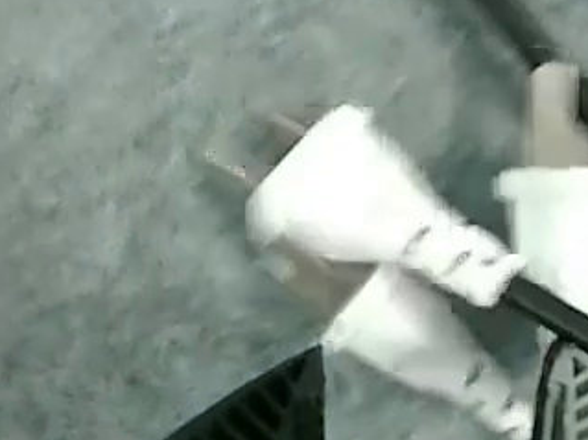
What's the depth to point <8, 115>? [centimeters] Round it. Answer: 16 cm
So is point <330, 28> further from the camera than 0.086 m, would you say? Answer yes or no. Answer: yes
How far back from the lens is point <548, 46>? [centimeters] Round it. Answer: 13 cm
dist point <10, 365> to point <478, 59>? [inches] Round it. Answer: 4 in
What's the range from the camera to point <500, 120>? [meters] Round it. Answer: 0.14 m
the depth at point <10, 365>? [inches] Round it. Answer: 7 in
